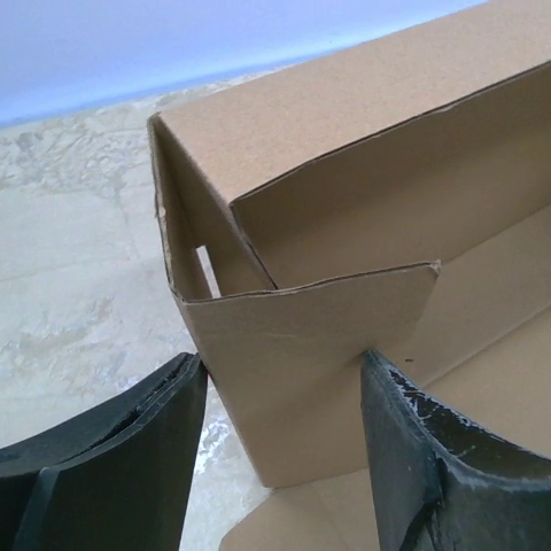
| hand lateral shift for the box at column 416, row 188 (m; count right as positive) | 0.060 |
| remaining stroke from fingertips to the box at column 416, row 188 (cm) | 10.9 |
